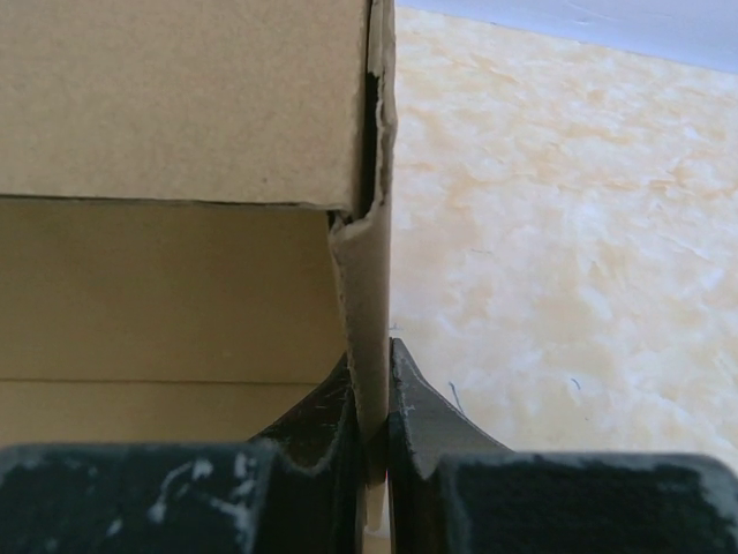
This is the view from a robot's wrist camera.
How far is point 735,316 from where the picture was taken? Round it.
29 centimetres
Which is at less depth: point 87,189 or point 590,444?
Point 87,189
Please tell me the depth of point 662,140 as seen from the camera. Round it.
38 centimetres
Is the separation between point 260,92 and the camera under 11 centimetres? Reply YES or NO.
YES
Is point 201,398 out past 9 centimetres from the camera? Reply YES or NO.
YES
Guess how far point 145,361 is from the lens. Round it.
22 centimetres
